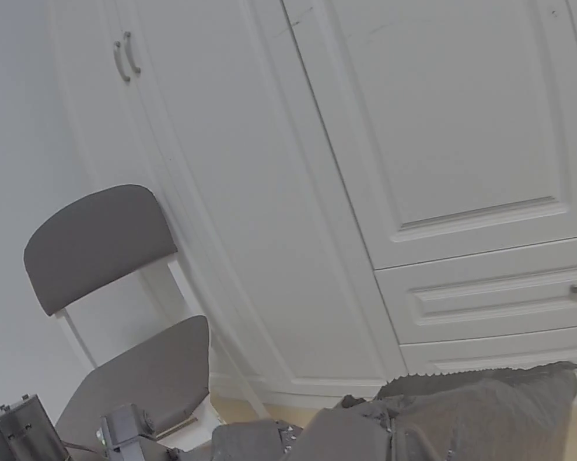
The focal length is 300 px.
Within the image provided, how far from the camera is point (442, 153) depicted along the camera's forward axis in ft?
1.325

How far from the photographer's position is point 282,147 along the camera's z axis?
0.539 meters

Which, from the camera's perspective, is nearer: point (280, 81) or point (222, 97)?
point (280, 81)

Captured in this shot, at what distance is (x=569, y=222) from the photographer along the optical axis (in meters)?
0.327

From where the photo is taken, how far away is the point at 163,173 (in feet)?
2.378

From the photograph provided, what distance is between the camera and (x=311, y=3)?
42.3 centimetres

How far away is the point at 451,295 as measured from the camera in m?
0.472

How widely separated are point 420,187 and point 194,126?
461mm

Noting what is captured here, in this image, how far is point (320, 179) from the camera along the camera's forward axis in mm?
525

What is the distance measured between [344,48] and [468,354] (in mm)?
600

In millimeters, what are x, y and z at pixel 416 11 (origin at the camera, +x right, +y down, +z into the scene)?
(156, -316, 353)

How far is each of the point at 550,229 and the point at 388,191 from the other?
0.883ft

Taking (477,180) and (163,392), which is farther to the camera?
(163,392)

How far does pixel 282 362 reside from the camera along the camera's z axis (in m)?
0.786

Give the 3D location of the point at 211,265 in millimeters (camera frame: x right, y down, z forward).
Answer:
(-191, 83, 760)

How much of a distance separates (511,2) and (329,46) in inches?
10.60

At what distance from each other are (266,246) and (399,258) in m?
0.279

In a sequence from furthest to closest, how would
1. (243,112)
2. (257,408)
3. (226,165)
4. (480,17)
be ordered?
(257,408)
(226,165)
(243,112)
(480,17)

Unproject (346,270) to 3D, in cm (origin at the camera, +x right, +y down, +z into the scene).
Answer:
(11.0, 7.5, 56.6)

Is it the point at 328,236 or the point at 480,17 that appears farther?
the point at 328,236

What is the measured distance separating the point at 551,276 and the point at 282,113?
53.3 centimetres

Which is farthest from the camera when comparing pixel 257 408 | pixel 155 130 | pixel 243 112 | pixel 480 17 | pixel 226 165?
pixel 257 408

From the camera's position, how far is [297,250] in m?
0.608
